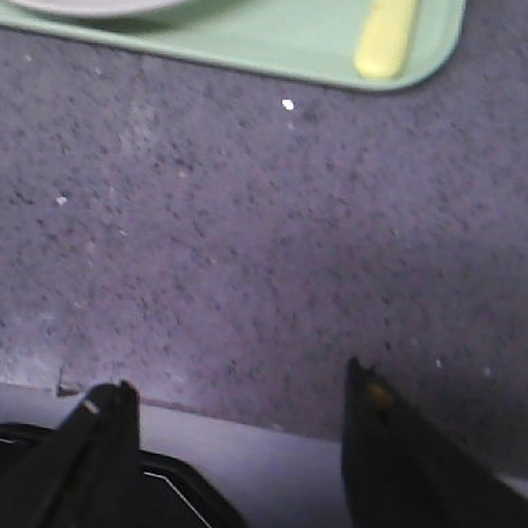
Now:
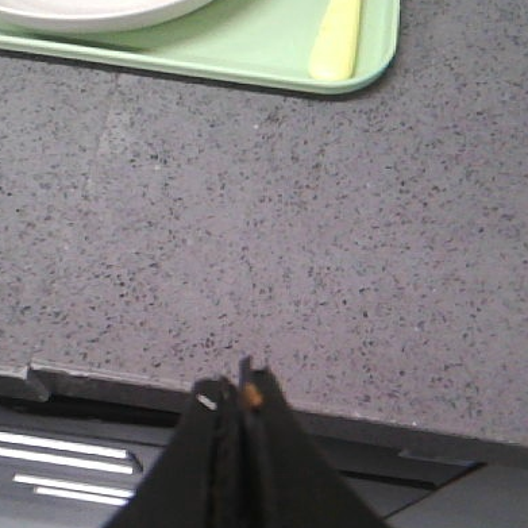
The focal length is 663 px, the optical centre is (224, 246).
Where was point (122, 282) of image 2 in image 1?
[145, 305]
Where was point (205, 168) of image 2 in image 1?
[234, 176]
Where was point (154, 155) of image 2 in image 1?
[179, 160]
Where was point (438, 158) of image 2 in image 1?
[487, 170]
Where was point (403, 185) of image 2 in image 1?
[444, 202]
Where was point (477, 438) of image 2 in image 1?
hidden
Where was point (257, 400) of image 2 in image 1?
on the gripper
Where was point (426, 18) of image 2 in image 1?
out of view
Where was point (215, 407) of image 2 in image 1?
on the gripper
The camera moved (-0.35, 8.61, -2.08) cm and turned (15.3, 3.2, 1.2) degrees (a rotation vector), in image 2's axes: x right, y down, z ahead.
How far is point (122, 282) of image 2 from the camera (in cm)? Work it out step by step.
Same point in image 1: (145, 305)
Lens distortion: small
Corrected for the turn = (145, 305) rotated by (-15.3, -3.2, -1.2) degrees = (104, 496)
Disparity in y = 496 − 282 = 214 px
Pixels from centre = 496 − 246 = 250 px
Depth = (focal length × move down − pixels from centre × move ahead) / disparity = (663 × 8.61 − 250 × (-2.08)) / 214 = (5708.43 − (-520)) / 214 = 6228.43 / 214 = 29.1 cm
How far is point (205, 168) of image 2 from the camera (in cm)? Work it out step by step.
Same point in image 1: (234, 176)
Lens distortion: small
Corrected for the turn = (234, 176) rotated by (-15.3, -3.2, -1.2) degrees = (197, 354)
Disparity in y = 354 − 168 = 186 px
Pixels from centre = 354 − 246 = 108 px
Depth = (focal length × move down − pixels from centre × move ahead) / disparity = (663 × 8.61 − 108 × (-2.08)) / 186 = (5708.43 − (-224.64)) / 186 = 5933.07 / 186 = 31.9 cm
